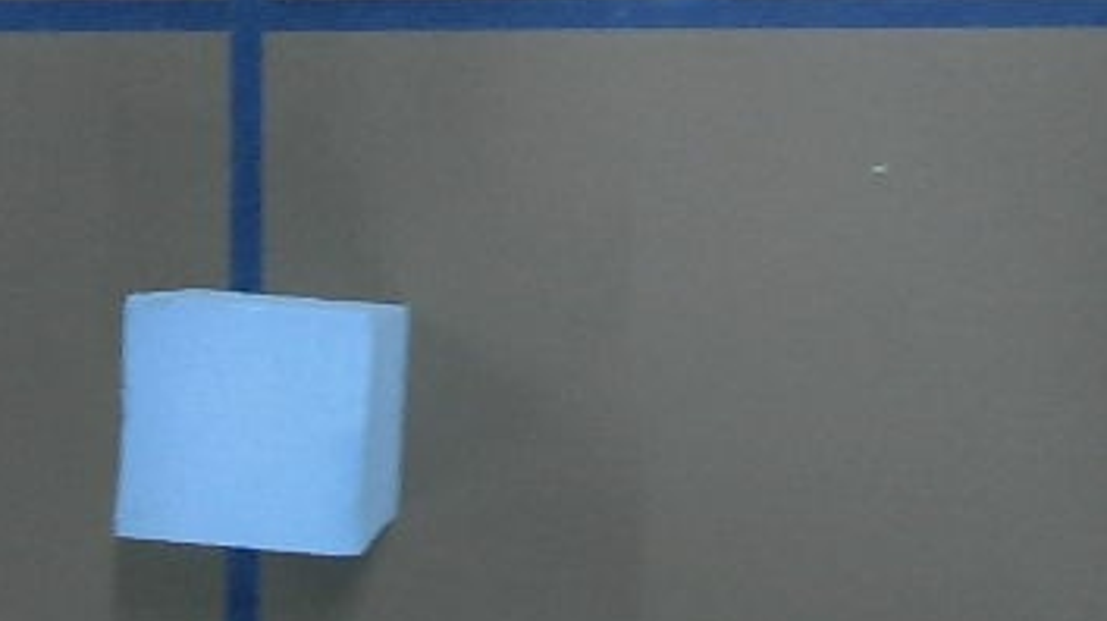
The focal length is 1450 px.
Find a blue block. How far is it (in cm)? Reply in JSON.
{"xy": [261, 440], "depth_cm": 34.7}
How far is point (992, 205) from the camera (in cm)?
42.1
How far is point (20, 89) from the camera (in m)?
0.44
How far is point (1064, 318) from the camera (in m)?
0.42
